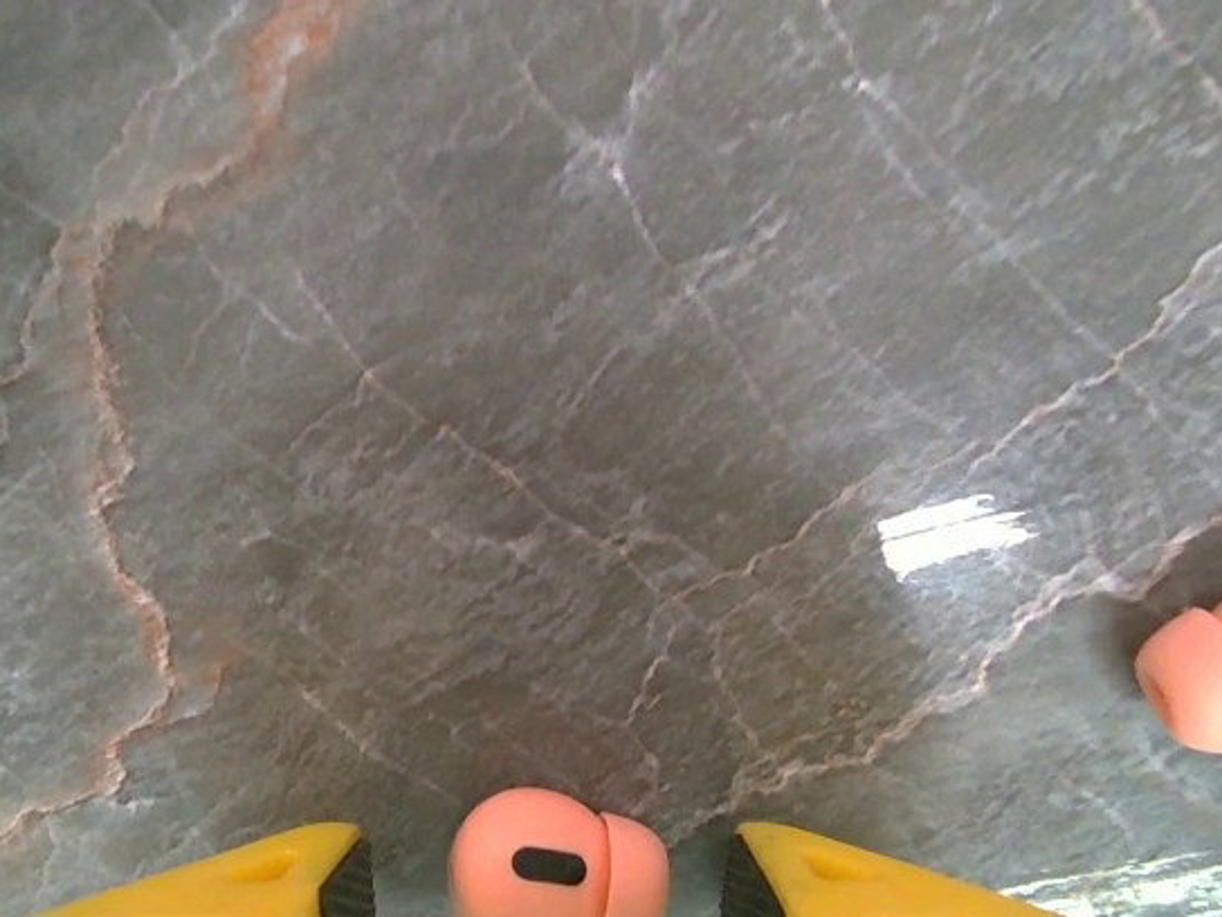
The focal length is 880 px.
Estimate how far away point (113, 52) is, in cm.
7.2
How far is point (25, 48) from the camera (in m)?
0.072
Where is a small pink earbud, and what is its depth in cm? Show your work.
Pixel: (1198, 661)
Edges: (1196, 610), (1196, 747)
Apparent size = 747 - 610 = 137 px
Real size ≈ 1.2 cm
Depth = focal length × real size / apparent size = 880 × 1.2 / 137 = 7.7 cm
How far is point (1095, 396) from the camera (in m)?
0.076
